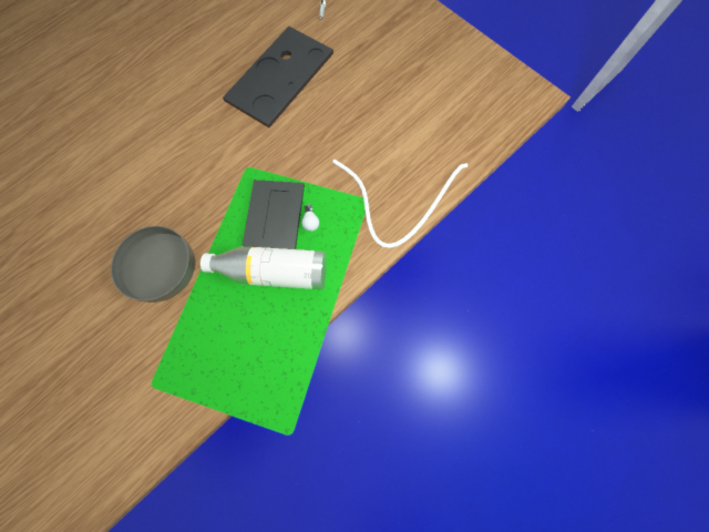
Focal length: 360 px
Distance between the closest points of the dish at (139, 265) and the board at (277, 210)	82 millimetres
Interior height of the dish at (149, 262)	27 millimetres
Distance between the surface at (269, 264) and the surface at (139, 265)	247 millimetres
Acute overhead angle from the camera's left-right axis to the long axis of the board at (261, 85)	56 degrees
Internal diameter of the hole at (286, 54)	22 millimetres
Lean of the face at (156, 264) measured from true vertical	90 degrees
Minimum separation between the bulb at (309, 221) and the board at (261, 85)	187 millimetres
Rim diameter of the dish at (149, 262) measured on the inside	124 millimetres
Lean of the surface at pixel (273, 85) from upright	90 degrees
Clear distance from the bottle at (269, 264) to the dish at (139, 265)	28 millimetres
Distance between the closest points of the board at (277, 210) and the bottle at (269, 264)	14 millimetres
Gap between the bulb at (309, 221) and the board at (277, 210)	8 millimetres
